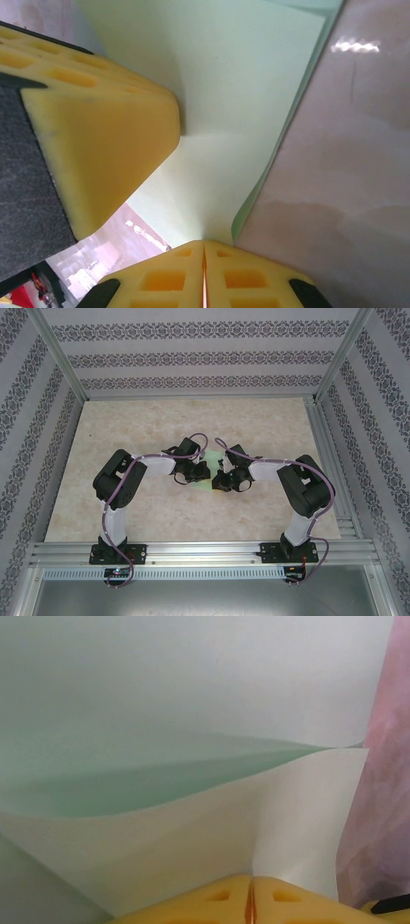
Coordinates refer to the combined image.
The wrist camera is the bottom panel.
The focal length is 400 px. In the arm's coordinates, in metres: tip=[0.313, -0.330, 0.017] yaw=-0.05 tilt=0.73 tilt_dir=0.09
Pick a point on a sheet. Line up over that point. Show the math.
Sheet: at (163, 635)
Where the gripper would land: (251, 892)
Error right in the picture ≈ -0.018 m
Error up in the picture ≈ 0.059 m
Picture right, in the arm's axes = (cos(yaw), sin(yaw)) = (cos(-0.05), sin(-0.05)) = (0.999, -0.050)
Picture up, in the arm's axes = (-sin(yaw), cos(yaw)) = (0.050, 0.999)
Move = error right × picture right + error up × picture up = -0.018 × (0.999, -0.050) + 0.059 × (0.050, 0.999) = (-0.015, 0.060) m
Target = tip + move = (0.313, -0.330) + (-0.015, 0.060) = (0.298, -0.270) m
Length of the move = √((-0.015)² + 0.060²) = 0.062 m
Already lined up (within 0.02 m)? 0.062 ≥ 0.02, so no
